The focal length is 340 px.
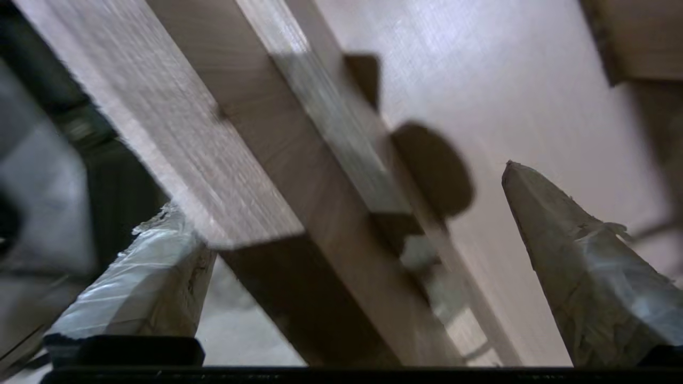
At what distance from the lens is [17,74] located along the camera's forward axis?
324 mm

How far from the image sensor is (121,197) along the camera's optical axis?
16.39 inches

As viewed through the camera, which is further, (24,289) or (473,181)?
(24,289)

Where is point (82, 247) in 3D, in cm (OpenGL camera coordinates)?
(-28.5, -6.2, -37.5)

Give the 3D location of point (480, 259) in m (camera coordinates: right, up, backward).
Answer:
(0.116, -0.057, -0.289)

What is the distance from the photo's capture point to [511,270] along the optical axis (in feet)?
0.953

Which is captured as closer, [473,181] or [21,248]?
[473,181]

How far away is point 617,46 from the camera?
0.230 m

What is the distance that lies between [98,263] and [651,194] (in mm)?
551

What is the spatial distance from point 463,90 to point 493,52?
0.102 feet

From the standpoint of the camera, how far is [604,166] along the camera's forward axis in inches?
10.07

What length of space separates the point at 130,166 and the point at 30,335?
241 mm

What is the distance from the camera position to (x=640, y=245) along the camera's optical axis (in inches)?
10.75

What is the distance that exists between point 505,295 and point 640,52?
20.5 cm

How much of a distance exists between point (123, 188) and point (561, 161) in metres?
0.461

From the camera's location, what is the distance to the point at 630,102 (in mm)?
240

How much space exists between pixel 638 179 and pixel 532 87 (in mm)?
110

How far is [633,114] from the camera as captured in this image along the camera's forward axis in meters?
0.242

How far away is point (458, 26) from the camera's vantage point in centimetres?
23.4

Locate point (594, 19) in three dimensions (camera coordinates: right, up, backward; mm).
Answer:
(167, 114, -226)
